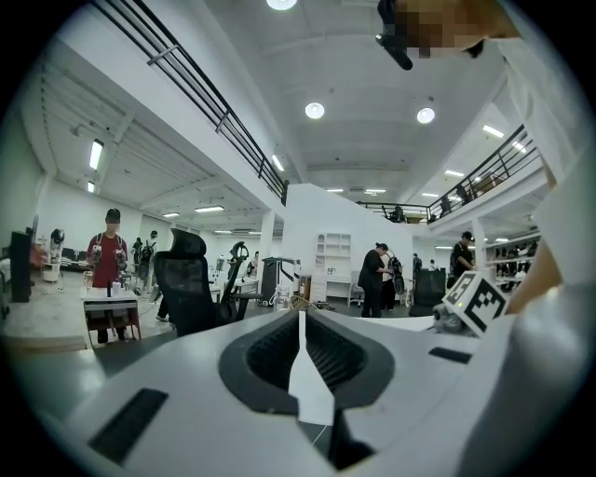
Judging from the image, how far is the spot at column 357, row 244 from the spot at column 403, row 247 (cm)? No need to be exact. That's roughly 149 cm.
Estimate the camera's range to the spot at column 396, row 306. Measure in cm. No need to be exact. That's 316 cm.
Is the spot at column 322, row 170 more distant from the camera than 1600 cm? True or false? false
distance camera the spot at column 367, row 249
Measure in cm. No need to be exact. It's 370 cm away.
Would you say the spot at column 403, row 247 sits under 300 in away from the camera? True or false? true
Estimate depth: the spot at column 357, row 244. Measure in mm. Close to 3761 mm.
